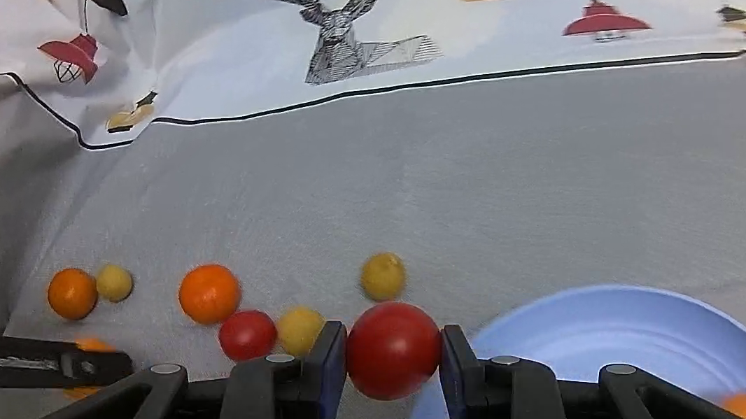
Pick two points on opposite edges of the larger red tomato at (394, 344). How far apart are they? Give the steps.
True size ≈ 2.6 cm
Opposite edges: (394, 301), (394, 399)
Size in the image = 399 - 301 = 98 px
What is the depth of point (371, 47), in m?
0.485
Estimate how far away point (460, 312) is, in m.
0.296
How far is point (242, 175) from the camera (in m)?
0.407
